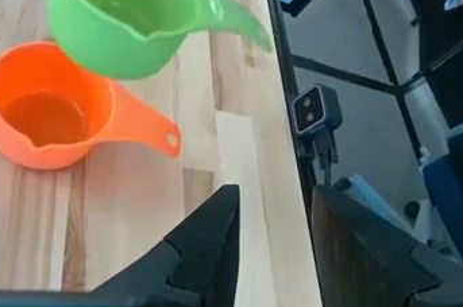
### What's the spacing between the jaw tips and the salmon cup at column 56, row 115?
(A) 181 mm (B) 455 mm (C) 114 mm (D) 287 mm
D

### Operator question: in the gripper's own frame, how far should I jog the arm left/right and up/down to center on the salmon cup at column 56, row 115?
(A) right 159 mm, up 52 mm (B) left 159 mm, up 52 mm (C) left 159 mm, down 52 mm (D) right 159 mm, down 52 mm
C

